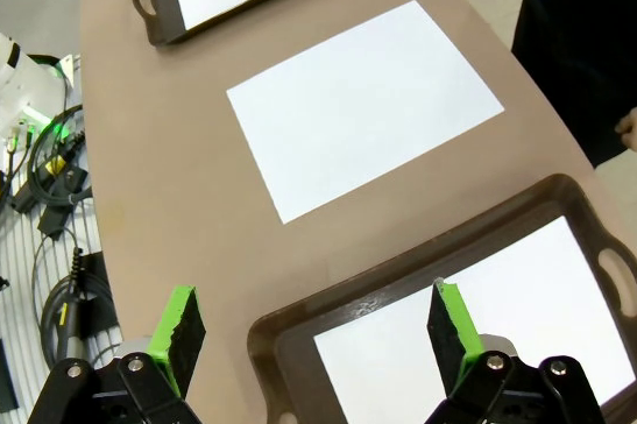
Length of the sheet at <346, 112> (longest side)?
11.6 inches
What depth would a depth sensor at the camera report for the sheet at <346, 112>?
20.0 inches
